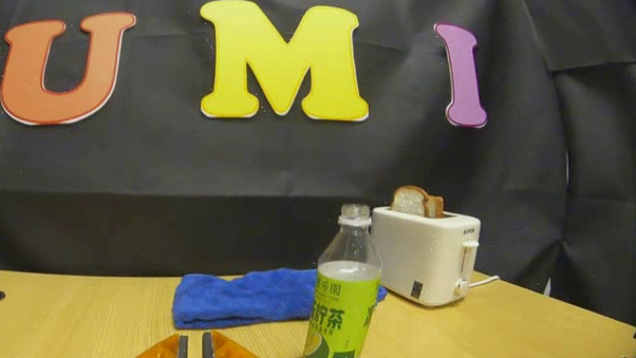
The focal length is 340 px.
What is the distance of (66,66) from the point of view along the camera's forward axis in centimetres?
49.3

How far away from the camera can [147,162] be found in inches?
20.94

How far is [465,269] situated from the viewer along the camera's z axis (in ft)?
1.625

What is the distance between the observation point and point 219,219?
0.570 m

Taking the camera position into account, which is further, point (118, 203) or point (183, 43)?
point (183, 43)

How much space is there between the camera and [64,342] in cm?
26.0

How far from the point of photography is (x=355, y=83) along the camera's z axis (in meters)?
0.678

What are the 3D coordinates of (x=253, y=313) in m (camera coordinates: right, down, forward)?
(-0.077, 0.206, 0.415)

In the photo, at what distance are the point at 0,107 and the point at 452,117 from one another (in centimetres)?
99.3

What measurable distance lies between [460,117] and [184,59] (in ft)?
2.077

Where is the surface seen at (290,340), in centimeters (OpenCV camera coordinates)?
(-2.0, 22.8, 37.8)

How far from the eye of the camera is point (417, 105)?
725mm

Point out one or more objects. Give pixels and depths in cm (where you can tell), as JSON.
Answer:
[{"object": "water bottle", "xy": [340, 309]}, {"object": "folded blue towel", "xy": [245, 297], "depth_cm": 44.4}]

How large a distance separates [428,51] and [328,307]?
73.0 cm

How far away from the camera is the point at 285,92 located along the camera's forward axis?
630 mm

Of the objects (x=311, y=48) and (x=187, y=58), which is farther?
(x=311, y=48)

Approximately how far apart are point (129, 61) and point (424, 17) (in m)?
0.729

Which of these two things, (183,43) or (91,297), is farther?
(183,43)
